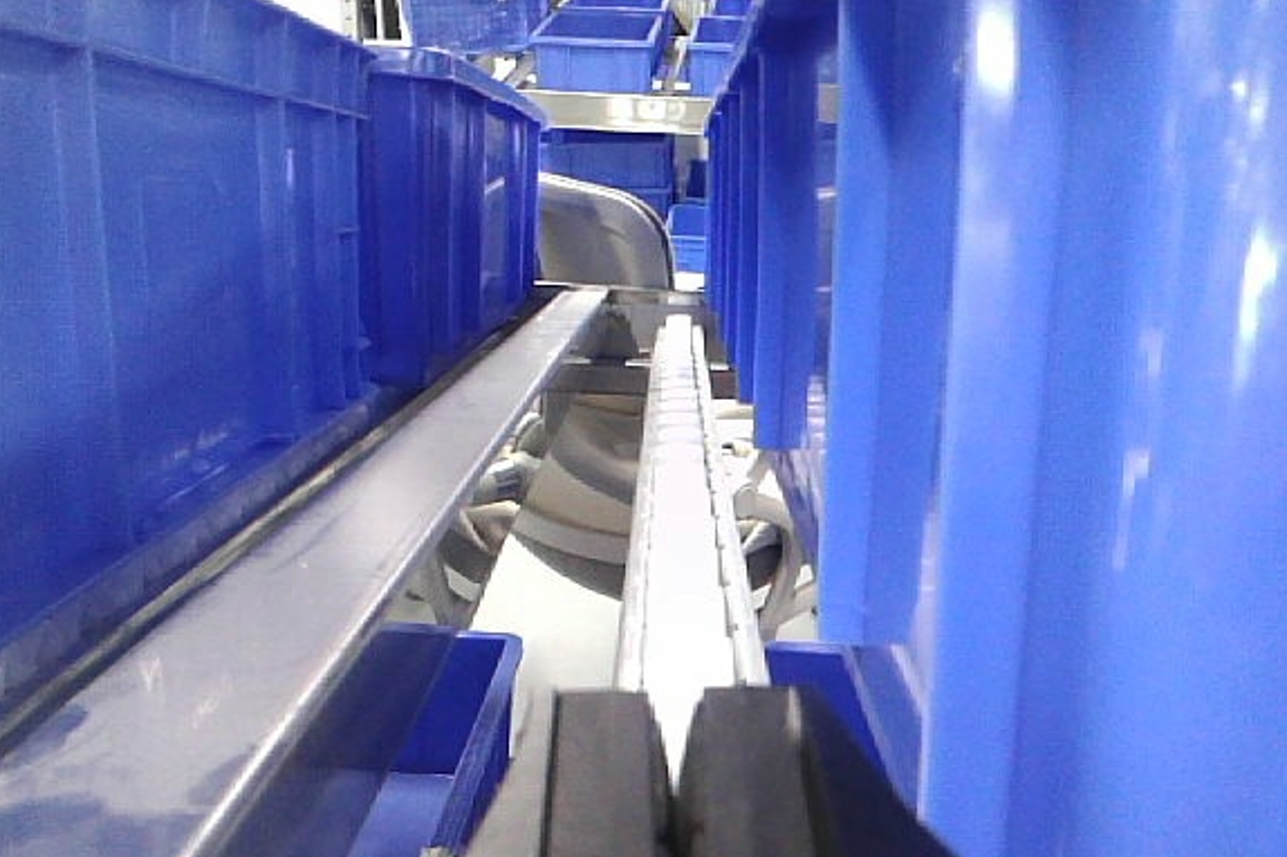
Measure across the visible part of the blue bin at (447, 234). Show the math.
Real size ≈ 17.0 cm
Opposite edges: (440, 373), (457, 59)
Apparent size = sqrt((457 - 440)^2 + (373 - 59)^2) = 314 px
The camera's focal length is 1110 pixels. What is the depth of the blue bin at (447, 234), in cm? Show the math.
Distance from the camera = focal length * real size / apparent size = 1110 * 17.0 / 314 = 60.1 cm
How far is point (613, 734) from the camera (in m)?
0.100
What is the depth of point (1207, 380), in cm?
16.3
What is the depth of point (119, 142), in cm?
28.7
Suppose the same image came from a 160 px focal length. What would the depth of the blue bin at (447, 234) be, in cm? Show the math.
Distance from the camera = focal length * real size / apparent size = 160 * 17.0 / 314 = 8.7 cm
